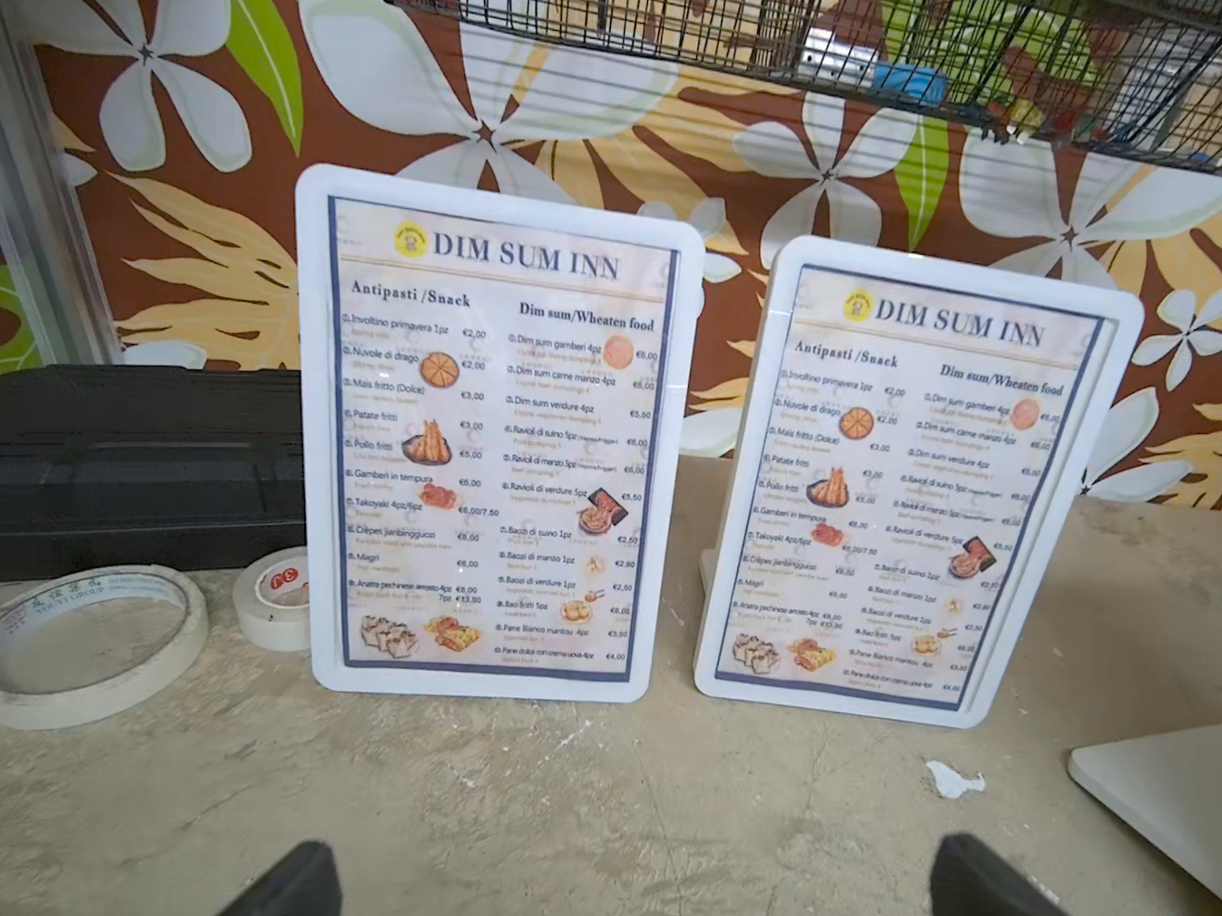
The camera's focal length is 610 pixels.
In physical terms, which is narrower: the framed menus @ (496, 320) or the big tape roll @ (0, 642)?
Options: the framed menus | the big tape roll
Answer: the big tape roll
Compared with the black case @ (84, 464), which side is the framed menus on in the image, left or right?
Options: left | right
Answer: right
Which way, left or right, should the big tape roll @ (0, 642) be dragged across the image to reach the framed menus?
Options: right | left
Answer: right
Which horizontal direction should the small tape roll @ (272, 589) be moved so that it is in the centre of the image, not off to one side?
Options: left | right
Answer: right
